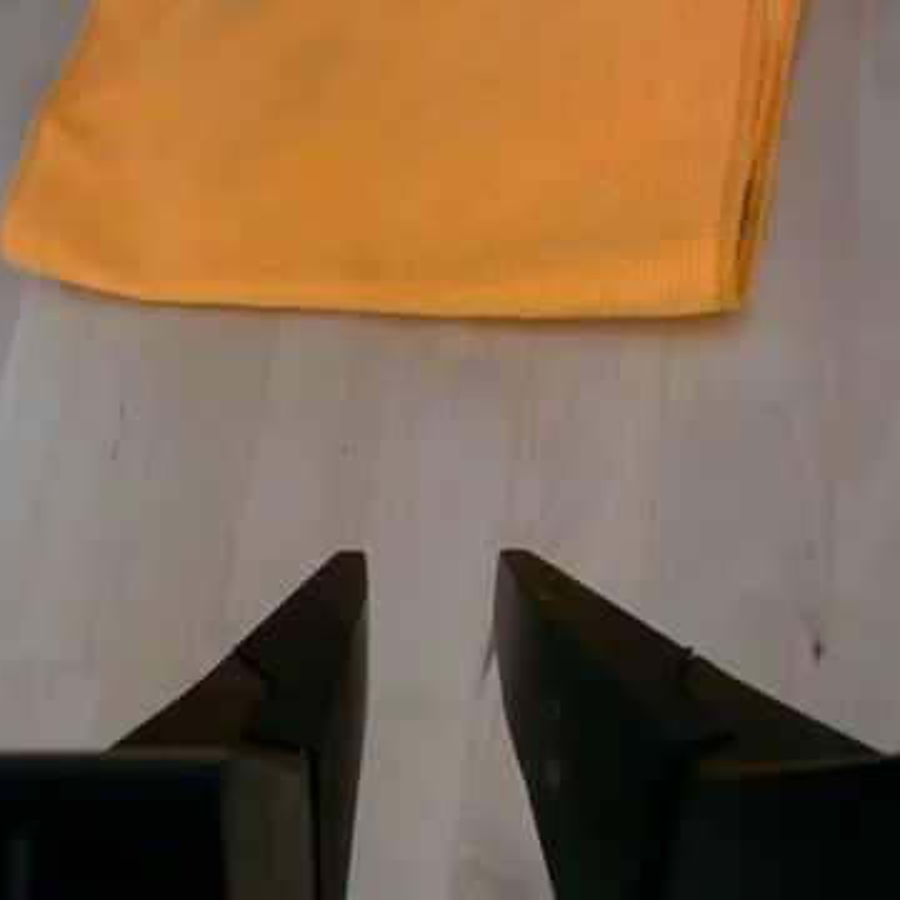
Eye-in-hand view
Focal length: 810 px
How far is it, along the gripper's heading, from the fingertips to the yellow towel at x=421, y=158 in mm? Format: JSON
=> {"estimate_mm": 222}
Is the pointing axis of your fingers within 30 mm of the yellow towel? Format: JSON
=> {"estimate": false}
